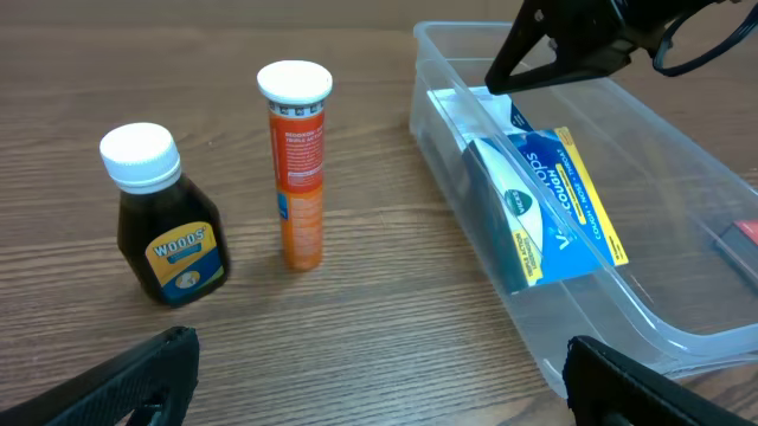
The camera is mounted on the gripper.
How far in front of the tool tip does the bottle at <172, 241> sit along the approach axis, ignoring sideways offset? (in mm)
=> Roughly 101 mm.
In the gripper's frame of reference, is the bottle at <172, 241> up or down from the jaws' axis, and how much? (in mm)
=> 28 mm down.
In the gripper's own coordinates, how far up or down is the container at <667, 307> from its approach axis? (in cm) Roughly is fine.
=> 11 cm down.
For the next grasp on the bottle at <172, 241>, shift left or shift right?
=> Left.
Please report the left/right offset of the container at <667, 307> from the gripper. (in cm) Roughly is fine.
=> 21 cm right.
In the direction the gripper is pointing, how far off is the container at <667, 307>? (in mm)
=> Roughly 149 mm.
